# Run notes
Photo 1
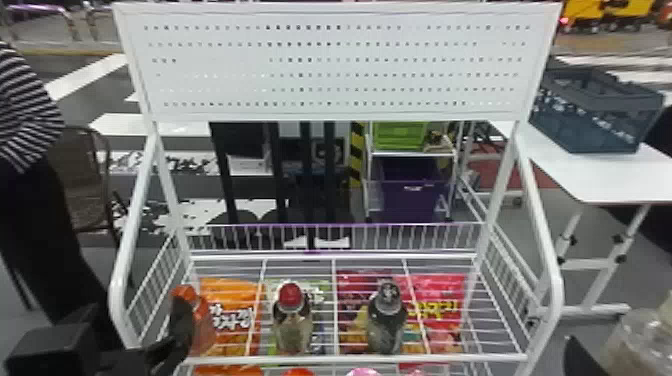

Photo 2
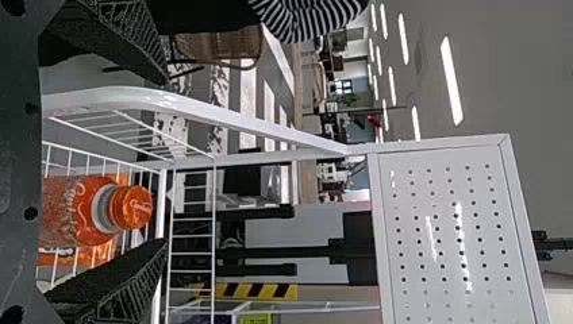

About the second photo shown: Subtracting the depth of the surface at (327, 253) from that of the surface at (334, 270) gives 20.1 inches.
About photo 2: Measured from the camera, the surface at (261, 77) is 174.0 inches away.
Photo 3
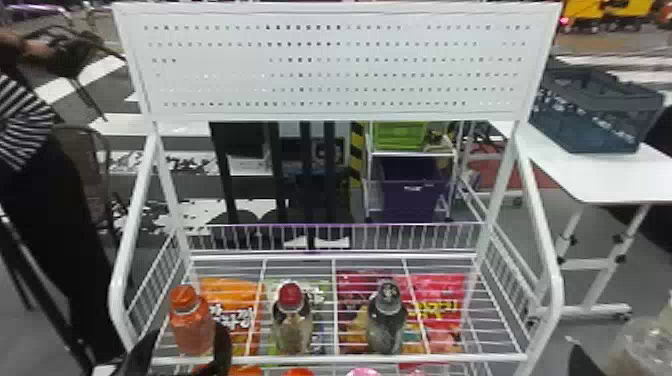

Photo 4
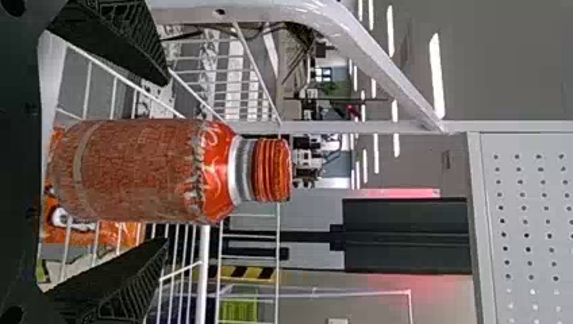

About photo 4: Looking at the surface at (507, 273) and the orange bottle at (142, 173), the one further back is the surface at (507, 273).
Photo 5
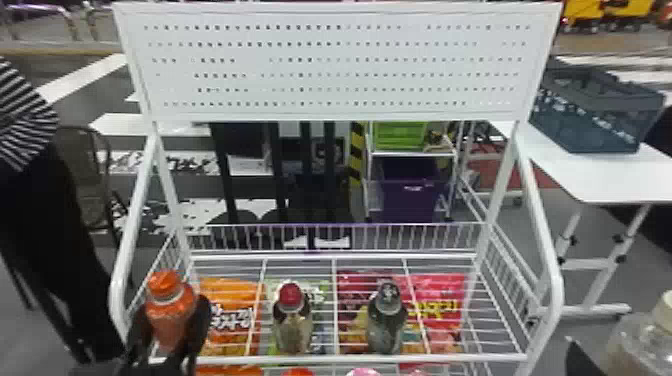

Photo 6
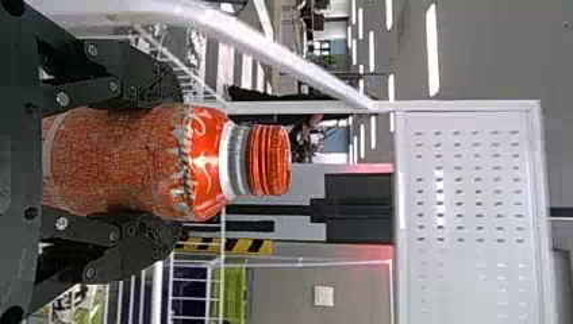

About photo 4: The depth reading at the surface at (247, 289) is 75.5 inches.
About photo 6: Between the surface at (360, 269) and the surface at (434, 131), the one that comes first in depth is the surface at (434, 131).
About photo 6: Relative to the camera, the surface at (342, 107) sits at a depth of 16.2 inches.
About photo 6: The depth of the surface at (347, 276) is 76.7 inches.
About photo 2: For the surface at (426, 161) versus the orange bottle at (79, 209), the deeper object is the surface at (426, 161).
